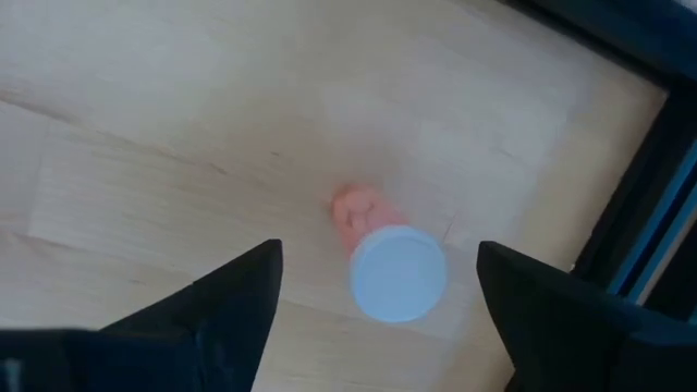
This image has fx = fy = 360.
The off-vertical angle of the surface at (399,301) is 81 degrees.
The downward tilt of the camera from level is 71 degrees.
